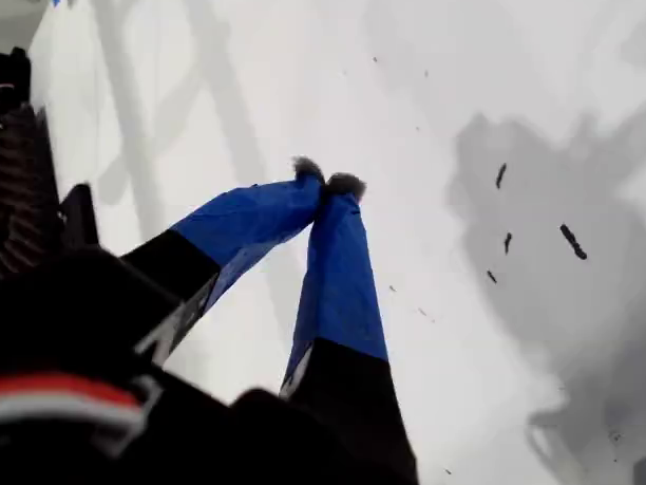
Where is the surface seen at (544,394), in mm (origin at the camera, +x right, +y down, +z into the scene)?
(89, 62, 213)

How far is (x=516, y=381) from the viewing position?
0.221 metres

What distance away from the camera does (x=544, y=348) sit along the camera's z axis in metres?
0.212

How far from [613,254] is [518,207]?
0.040 m

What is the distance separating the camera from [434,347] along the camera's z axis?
0.817 ft

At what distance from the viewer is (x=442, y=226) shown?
0.245m

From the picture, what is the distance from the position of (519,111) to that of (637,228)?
0.065 meters

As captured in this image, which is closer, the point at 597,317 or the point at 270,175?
the point at 597,317

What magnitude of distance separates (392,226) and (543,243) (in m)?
0.078

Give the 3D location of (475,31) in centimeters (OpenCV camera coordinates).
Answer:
(6.7, -9.3, 22.9)

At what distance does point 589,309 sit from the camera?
0.653ft

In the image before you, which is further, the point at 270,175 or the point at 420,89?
the point at 270,175

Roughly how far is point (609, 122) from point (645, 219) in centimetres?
3.8

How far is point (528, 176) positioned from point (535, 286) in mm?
45

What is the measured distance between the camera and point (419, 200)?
10.01 inches

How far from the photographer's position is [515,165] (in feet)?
0.715

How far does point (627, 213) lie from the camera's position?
0.618 ft

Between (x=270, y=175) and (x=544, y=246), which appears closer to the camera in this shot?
(x=544, y=246)

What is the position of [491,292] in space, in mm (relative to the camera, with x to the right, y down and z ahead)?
(73, 22, 227)

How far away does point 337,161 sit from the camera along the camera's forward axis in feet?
0.974

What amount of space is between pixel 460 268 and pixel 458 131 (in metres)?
0.063
